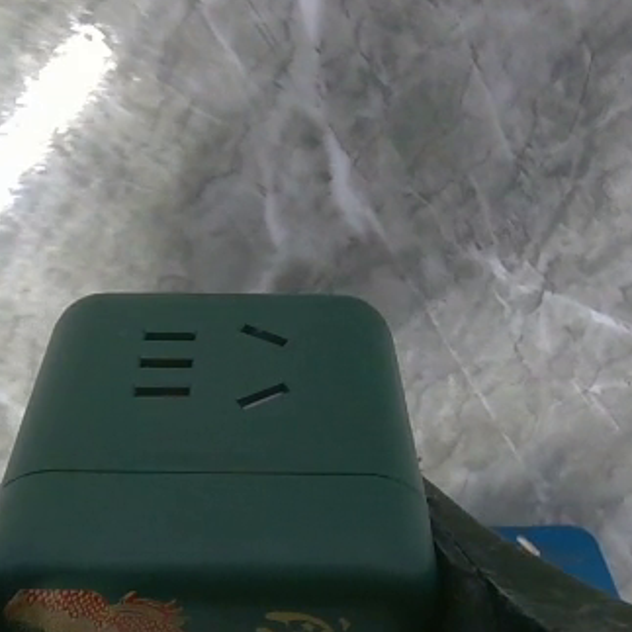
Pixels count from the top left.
| camera range to the dark-green dragon-printed cube plug at [206, 566] | 9.0 cm |
